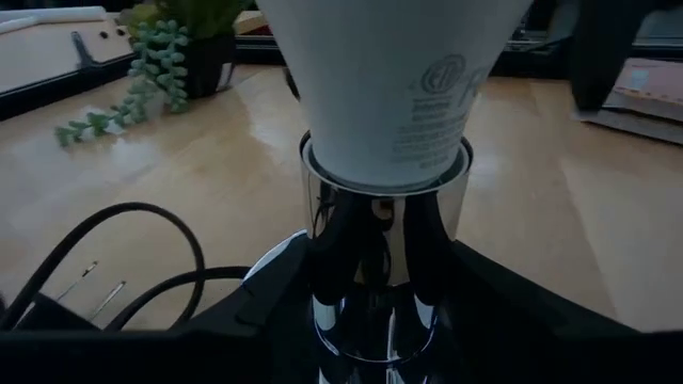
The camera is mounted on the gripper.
**Question:** Guess how far the silver socket located at 374,229 is from the lens.
**Answer:** It's about 79 mm away.

**Question:** how far up or down should you move the gripper, in its own frame, to line up on the silver socket located at 374,229?
**Answer:** 21 mm up in the tool frame.

**Question:** How far to the side of the end effector does the silver socket located at 374,229 lie?
**Answer:** From here, 3 mm to the left.

